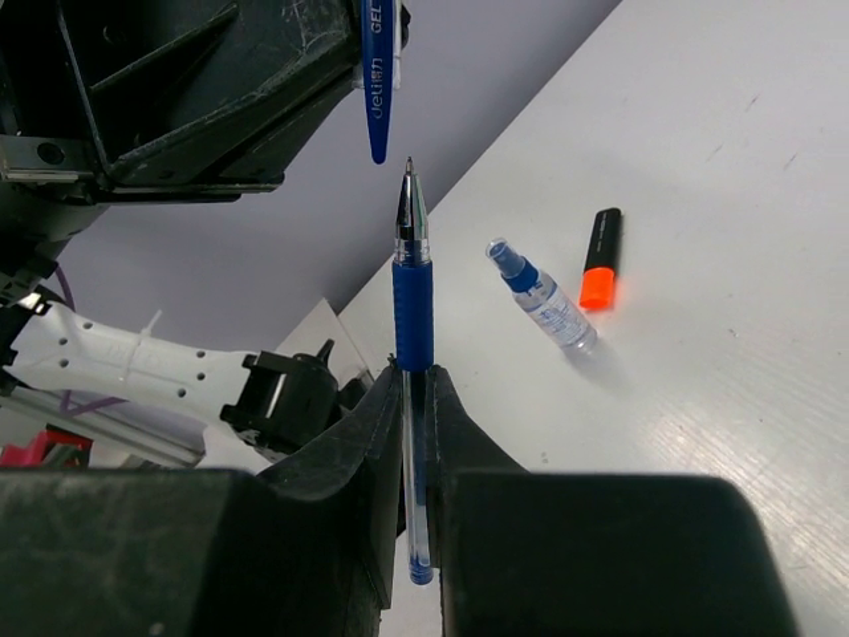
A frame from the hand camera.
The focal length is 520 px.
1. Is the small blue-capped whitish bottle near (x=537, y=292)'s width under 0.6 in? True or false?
false
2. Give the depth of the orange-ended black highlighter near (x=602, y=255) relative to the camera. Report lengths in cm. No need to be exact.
45 cm
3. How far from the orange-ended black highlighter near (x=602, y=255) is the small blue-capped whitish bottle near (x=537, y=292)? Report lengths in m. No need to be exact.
0.11 m
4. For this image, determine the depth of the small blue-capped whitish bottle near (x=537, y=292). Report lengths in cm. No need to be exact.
37 cm
